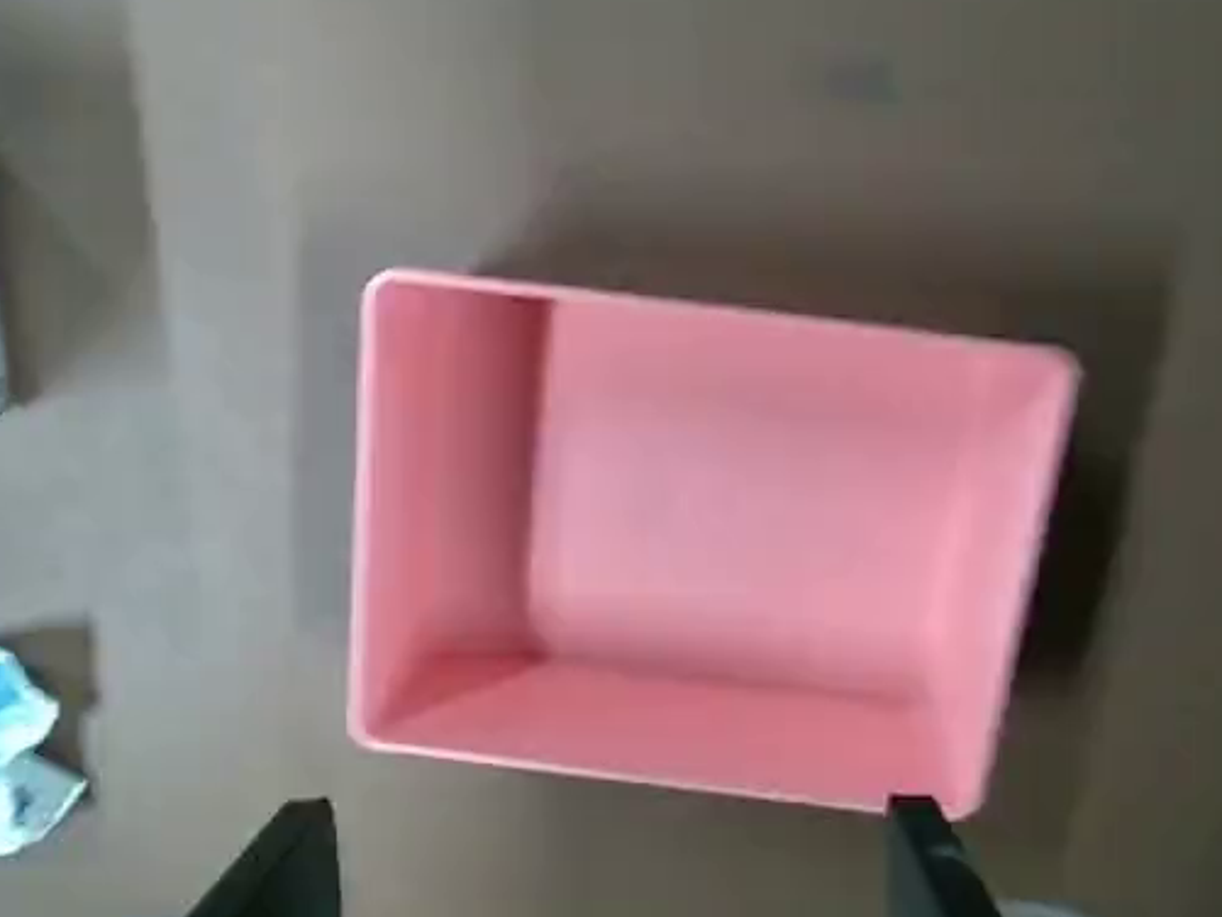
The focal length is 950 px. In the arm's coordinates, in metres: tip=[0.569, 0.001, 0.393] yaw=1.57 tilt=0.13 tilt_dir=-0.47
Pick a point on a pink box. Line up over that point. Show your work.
Pink box: at (681, 545)
Spot straight below the gripper: (699, 413)
Error right in the picture ≈ -0.010 m
Error up in the picture ≈ -0.078 m
Picture right, in the arm's axes = (cos(yaw), sin(yaw)) = (cos(1.57), sin(1.57)) = (0.001, 1.000)
Picture up, in the arm's axes = (-sin(yaw), cos(yaw)) = (-1.000, 0.001)
Move = error right × picture right + error up × picture up = -0.010 × (0.001, 1.000) + (-0.078) × (-1.000, 0.001) = (0.078, -0.010) m
Goal = tip + move = (0.569, 0.001) + (0.078, -0.010) = (0.647, -0.009) m
Length of the move = √(0.078² + (-0.010)²) = 0.079 m
Lined up before moving (within 0.02 m)? 0.079 ≥ 0.02, so no
